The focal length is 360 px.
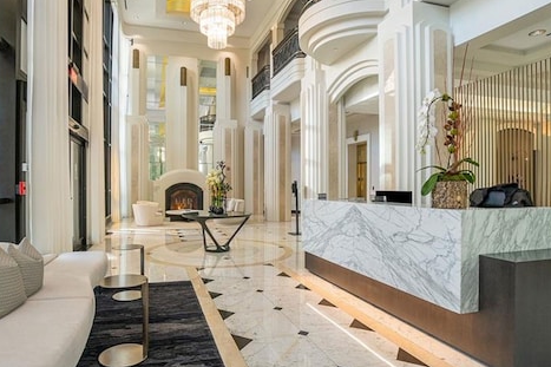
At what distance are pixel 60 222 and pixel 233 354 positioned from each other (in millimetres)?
2924

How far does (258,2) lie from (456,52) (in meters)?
7.28

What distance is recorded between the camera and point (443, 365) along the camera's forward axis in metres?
2.57

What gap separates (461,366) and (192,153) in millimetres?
11791

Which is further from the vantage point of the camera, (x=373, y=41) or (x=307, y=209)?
(x=373, y=41)

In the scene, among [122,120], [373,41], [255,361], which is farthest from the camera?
[122,120]

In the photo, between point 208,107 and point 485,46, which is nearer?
point 485,46

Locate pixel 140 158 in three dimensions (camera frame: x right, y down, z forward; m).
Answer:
(-4.66, -0.85, 12.19)

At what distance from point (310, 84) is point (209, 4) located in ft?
11.6

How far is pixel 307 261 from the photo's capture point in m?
5.30

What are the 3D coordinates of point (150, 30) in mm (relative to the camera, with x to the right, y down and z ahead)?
(-4471, -5456, 12632)

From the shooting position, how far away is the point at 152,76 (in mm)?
14009

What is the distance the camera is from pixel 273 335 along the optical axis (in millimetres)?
3019

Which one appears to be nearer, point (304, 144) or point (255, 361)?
point (255, 361)

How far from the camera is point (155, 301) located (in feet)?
12.4

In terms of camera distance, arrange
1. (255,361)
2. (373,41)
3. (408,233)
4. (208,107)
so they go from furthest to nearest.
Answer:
(208,107) > (373,41) > (408,233) > (255,361)

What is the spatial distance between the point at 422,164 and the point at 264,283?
294cm

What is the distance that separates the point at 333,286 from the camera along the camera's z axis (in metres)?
4.50

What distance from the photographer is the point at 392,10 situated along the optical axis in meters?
5.72

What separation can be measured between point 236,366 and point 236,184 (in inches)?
432

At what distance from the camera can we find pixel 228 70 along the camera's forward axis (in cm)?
1341

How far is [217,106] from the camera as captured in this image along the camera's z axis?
1352cm

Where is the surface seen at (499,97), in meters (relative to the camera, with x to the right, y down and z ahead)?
(3.06, -1.18, 5.16)
